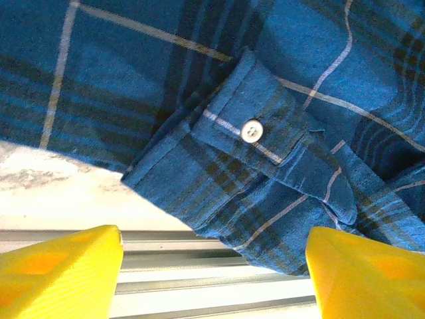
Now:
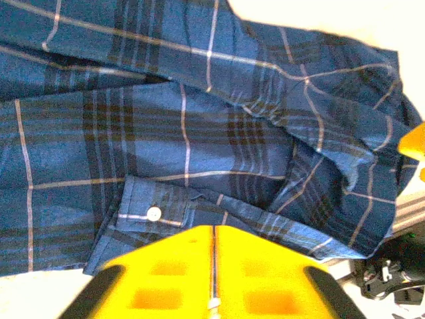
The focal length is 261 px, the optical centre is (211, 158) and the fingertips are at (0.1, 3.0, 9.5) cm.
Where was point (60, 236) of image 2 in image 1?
[103, 109]
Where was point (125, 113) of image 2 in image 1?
out of view
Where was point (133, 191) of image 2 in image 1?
[244, 82]
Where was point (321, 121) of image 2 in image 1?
out of view
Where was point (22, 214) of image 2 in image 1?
[50, 45]
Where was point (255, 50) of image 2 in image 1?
out of view
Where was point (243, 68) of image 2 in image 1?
out of view
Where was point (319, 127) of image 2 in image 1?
out of view
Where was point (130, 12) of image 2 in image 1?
out of view
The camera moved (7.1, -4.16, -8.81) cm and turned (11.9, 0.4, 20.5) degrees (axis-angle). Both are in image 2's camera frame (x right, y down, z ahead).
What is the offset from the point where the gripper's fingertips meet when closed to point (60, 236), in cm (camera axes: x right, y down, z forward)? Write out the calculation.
In image 1: (103, 109)
Lens distortion: small
Corrected for the turn = (103, 109) rotated by (-11.9, -0.4, -20.5) degrees = (100, 204)
Disparity in x = 100 - 60 = 40 px
Pixels from centre = 100 - 211 = -111 px
Depth = (focal length * move right - pixels from centre * move ahead) / disparity = (261 * 7.1 - (-111) * (-8.81)) / 40 = (1853.1 - 977.91) / 40 = 875.19 / 40 = 21.9 cm
Right of the camera: about -12.9 cm
Down from the camera: about 6.6 cm
From the fingertips = (right, down, depth) - fingertips = (-12.9, 6.6, 21.9) - (0.1, 3.0, 9.5) = (-13.0, 3.6, 12.4) cm
If I closed now, would that point be between the fingertips? no
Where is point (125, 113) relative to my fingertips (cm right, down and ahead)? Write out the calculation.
In image 1: out of view, so can't triangulate
Depth by eye: about 22.4 cm
Right of the camera = (x - centre x) * depth / focal length = (125 - 211) * 22.4 / 261 = -7.4 cm
Down from the camera = (y - centre y) * depth / focal length = (113 - 158) * 22.4 / 261 = -3.9 cm
From the fingertips = (right, down, depth) - fingertips = (-7.4, -3.9, 22.4) - (0.1, 3.0, 9.5) = (-7.5, -6.9, 12.9) cm
If I closed now, would that point be between the fingertips? no
